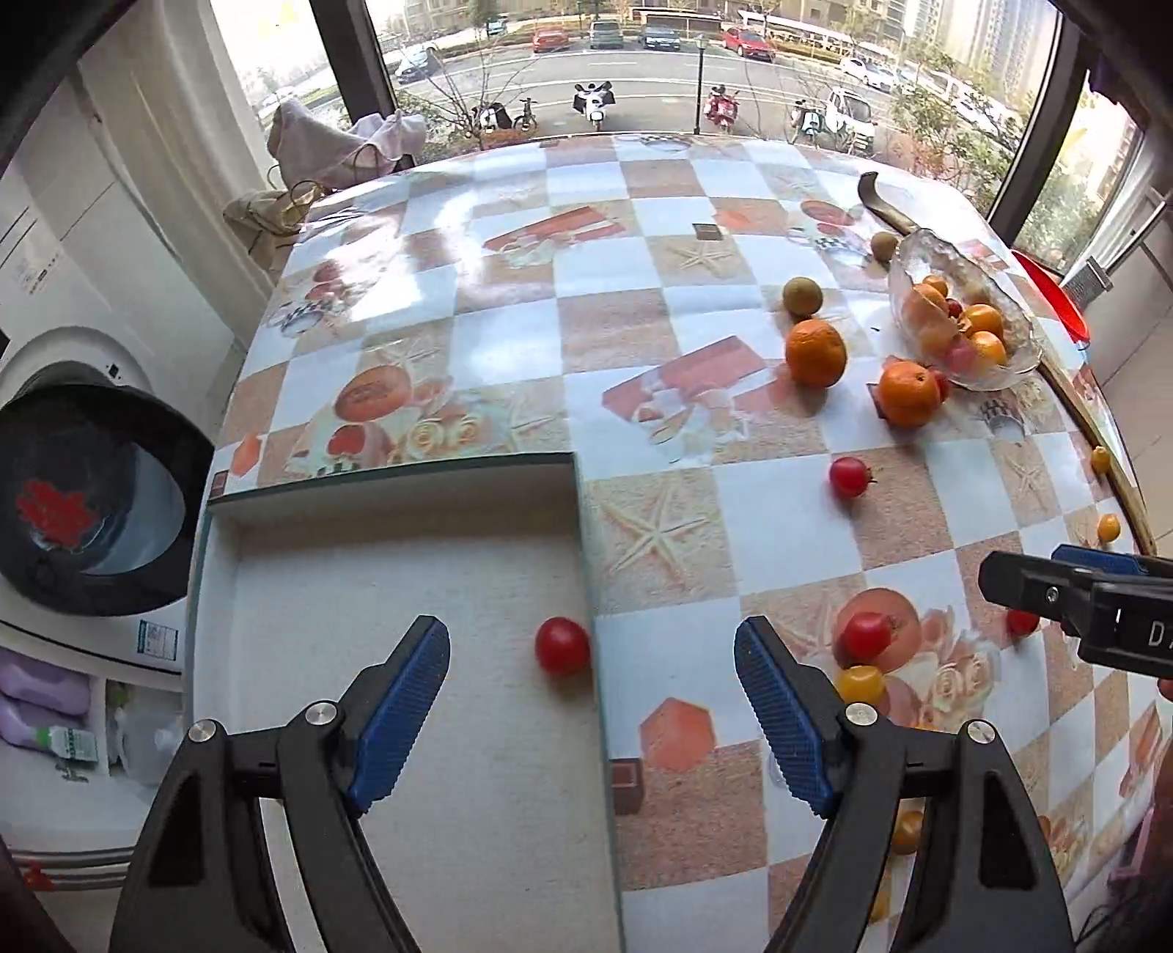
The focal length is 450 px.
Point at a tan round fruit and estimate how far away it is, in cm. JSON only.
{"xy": [800, 295], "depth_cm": 23.4}
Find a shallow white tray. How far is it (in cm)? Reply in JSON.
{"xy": [490, 839], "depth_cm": 14.7}
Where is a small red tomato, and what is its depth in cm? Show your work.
Pixel: (559, 646)
Edge pixels: (534, 646), (589, 646)
Span in the image = 589 - 534 = 55 px
Real span ≈ 2.1 cm
Distance from the camera = focal length * real span / span in the image = 450 * 2.1 / 55 = 17.2 cm
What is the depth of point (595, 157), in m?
0.331
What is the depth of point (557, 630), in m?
0.168
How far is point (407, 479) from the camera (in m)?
0.191
